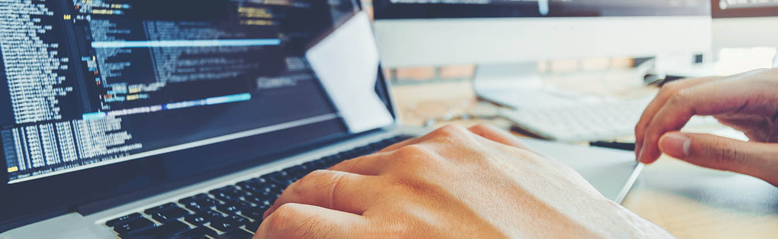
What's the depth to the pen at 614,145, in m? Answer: Looks like 0.522 meters.
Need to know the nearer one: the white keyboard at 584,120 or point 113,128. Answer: Point 113,128, by the look of it.
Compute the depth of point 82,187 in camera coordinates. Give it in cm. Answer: I'd estimate 39.1 centimeters.
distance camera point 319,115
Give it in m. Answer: About 0.566 meters from the camera.
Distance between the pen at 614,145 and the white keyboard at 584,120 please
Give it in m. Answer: About 0.110 meters, straight-line.
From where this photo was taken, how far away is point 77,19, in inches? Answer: Somewhere near 15.9 inches.
